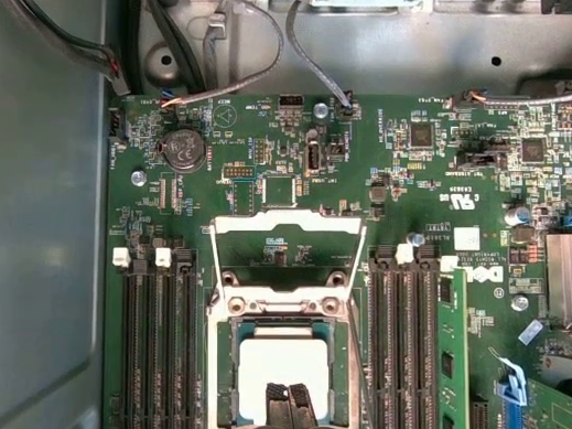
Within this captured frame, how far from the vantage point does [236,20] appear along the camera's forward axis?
24.6 centimetres

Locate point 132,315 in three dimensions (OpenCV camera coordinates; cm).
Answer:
(-7.7, 5.1, 21.4)

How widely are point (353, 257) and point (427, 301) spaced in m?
0.042

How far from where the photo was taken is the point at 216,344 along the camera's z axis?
0.216 meters

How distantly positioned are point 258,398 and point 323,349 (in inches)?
1.53

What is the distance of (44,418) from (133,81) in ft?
0.559

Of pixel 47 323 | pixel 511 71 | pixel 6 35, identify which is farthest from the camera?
pixel 511 71

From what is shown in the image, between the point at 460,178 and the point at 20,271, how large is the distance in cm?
20.4

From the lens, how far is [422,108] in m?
0.232

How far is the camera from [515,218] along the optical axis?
22.3cm

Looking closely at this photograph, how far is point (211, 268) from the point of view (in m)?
0.221

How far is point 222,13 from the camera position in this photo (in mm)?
242

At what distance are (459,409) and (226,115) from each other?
17.8 centimetres

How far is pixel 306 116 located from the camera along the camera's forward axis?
22.9cm

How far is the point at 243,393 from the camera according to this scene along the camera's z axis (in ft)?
0.682

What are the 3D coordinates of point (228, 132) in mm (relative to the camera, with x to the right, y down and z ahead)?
(-30, -42, 226)

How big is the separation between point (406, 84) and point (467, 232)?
8.8 centimetres

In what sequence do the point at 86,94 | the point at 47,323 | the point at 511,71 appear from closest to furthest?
1. the point at 47,323
2. the point at 86,94
3. the point at 511,71

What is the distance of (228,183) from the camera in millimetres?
224

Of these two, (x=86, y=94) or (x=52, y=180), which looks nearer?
(x=52, y=180)

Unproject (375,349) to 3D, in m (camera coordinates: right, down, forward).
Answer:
(0.044, 0.067, 0.219)

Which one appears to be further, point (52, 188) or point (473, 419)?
point (473, 419)

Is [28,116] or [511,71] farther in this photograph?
[511,71]
